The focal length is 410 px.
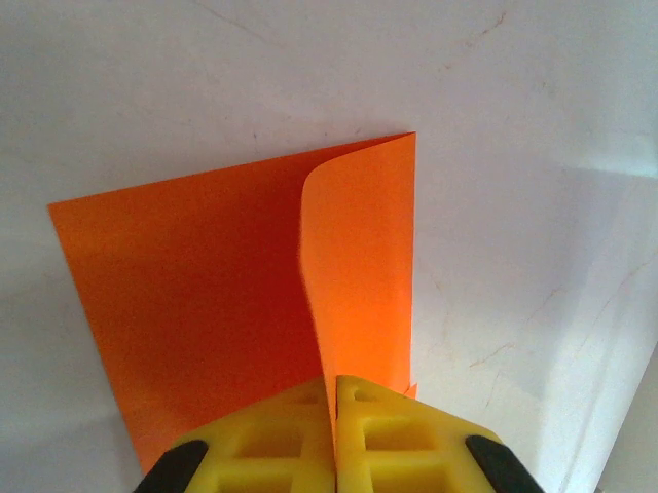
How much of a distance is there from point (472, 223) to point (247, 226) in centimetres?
10.0

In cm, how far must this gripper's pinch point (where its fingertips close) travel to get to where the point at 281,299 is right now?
2.9

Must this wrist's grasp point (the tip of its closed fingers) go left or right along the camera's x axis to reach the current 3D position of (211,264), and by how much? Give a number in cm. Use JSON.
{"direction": "left", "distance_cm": 2.9}

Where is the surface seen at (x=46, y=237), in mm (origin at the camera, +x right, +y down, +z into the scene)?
(-52, -2, 74)

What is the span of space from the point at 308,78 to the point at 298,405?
0.242 ft

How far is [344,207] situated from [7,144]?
0.245 ft

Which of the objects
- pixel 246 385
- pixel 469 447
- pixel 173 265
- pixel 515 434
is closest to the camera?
pixel 469 447

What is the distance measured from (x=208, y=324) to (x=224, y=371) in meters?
0.015

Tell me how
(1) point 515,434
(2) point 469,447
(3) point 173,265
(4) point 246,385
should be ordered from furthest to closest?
(1) point 515,434
(4) point 246,385
(3) point 173,265
(2) point 469,447

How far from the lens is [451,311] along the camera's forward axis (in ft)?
0.561

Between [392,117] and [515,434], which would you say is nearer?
[392,117]

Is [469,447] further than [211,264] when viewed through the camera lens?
No

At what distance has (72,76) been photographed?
0.069 meters

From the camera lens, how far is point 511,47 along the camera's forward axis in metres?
0.145

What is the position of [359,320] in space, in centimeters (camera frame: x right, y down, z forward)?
(1.0, 2.4, 13.0)

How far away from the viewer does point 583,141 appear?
0.673 ft

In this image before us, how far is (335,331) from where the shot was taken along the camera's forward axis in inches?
4.88

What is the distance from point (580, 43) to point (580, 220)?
0.100 meters

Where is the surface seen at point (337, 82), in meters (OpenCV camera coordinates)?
(0.002, -0.042, 0.103)

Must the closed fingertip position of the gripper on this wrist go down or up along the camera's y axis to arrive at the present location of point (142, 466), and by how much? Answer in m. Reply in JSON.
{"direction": "down", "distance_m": 0.019}

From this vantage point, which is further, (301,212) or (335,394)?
(301,212)

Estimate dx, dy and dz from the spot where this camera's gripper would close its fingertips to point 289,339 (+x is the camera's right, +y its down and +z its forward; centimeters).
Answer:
(-1.3, -0.8, 2.1)

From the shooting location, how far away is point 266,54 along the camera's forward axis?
0.089m

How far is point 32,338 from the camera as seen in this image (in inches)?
3.02

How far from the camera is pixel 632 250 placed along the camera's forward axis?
0.323 m

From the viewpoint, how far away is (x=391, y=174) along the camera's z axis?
12.1cm

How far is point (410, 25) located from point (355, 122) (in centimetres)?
3.3
